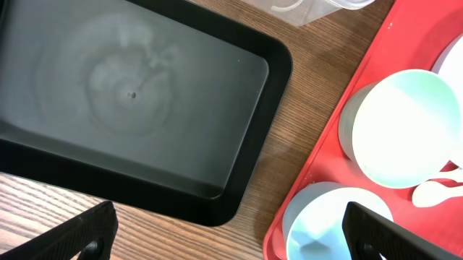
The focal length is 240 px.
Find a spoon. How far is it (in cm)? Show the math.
Pixel: (431, 192)
Opposite edges: (437, 182), (437, 204)
Apparent size = 204 - 182 = 22 px
Actual size: about 2.9 cm
Depth = focal length * actual size / apparent size = 240 * 2.9 / 22 = 31.6 cm
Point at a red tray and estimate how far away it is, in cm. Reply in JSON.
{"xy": [422, 26], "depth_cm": 26.2}
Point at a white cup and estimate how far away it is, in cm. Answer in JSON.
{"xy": [399, 121], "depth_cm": 27.3}
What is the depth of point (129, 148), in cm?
24.3
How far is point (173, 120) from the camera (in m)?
0.244
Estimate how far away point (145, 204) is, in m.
0.222
